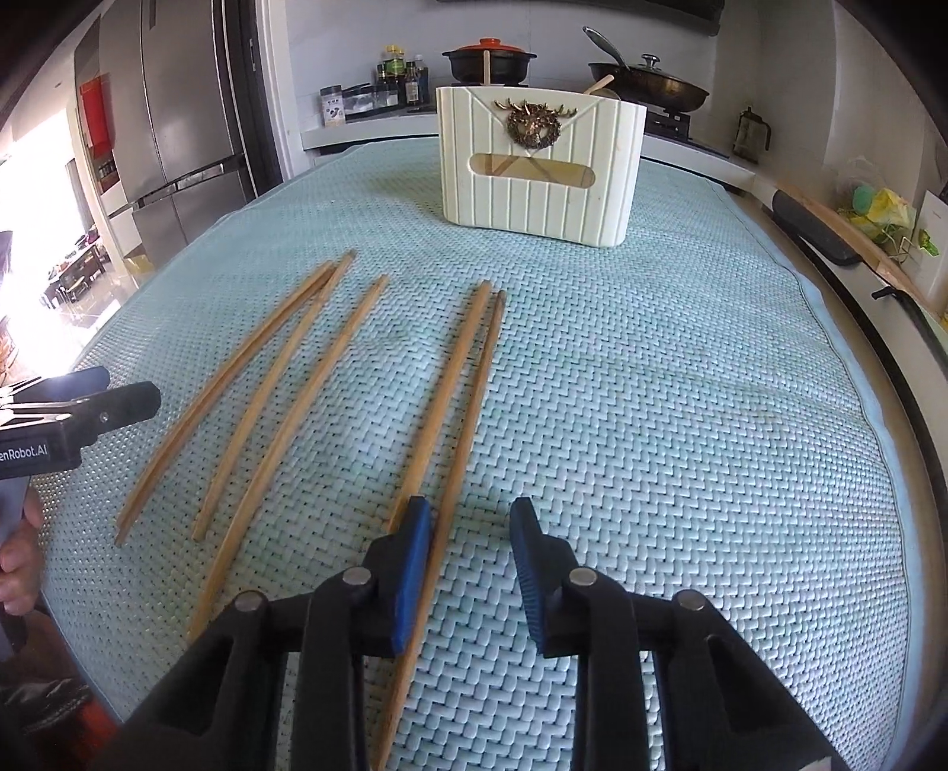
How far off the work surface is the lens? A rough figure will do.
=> about 13 centimetres
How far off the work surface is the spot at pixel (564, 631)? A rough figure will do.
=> about 5 centimetres
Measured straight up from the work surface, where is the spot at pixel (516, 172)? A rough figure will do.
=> about 5 centimetres
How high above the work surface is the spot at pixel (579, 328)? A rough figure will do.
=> about 0 centimetres
